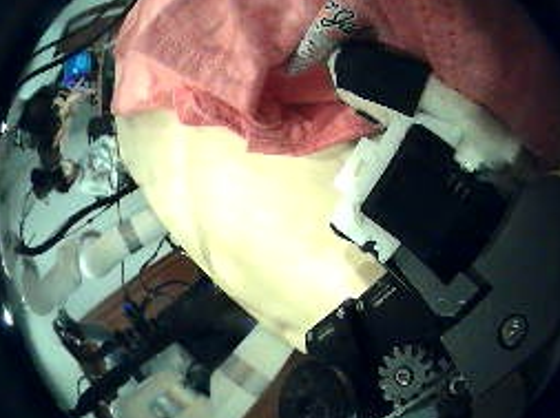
Report the depth value at the spot at x=262, y=189.
11.7 cm
Need depth of the spot at x=244, y=275 from the camera.
20.4 cm
From where this photo was taken, how far away is the spot at x=193, y=142?
14.4 cm
Is the spot at x=226, y=211 located more distant from the camera compared to the spot at x=280, y=324? Return a boolean.
false
